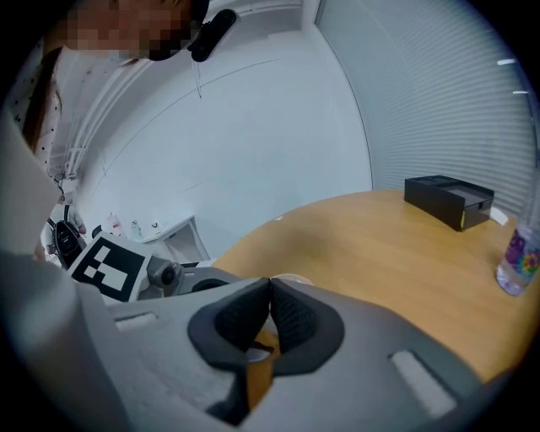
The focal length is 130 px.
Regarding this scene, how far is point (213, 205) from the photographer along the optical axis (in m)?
1.399

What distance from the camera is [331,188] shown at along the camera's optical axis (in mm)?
1226

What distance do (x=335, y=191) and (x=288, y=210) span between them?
539 millimetres

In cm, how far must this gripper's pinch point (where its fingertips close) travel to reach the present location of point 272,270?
17.1

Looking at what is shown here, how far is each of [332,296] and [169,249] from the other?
2.297 metres

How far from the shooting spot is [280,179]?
49.27 inches

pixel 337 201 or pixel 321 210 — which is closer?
pixel 321 210

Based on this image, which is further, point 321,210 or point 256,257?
point 321,210

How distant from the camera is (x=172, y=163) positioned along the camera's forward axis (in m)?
1.275

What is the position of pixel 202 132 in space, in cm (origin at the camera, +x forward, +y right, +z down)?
(114.9, -74.6, -90.0)

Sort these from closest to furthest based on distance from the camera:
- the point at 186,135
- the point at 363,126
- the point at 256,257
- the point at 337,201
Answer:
the point at 256,257 < the point at 337,201 < the point at 363,126 < the point at 186,135

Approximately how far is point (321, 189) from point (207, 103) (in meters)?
1.571

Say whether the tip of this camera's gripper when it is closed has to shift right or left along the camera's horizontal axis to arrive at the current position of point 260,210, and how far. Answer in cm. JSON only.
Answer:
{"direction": "left", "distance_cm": 11.0}

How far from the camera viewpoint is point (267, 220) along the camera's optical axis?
55.36 inches

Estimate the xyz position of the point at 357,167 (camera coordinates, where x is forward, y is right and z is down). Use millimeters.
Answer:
(1074, 857, -471)

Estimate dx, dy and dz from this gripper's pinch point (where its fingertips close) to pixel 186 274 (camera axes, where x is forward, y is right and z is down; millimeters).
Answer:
(24, -96, 20)

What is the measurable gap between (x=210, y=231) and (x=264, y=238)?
1.336 metres

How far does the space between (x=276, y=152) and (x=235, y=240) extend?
1107 millimetres

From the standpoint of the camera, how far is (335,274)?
20.3 cm

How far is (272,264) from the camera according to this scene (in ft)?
0.921

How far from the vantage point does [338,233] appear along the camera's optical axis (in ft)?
1.044

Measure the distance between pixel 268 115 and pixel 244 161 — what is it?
1.737 feet

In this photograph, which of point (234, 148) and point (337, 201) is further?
point (234, 148)

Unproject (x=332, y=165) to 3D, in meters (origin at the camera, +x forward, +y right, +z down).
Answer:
(1.149, 0.610, -0.491)

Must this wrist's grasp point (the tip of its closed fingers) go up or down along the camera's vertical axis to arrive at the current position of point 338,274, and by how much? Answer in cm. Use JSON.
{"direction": "down", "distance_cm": 5.5}

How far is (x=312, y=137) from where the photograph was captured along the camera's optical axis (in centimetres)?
108.5

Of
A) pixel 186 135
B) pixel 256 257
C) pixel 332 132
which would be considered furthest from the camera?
pixel 186 135
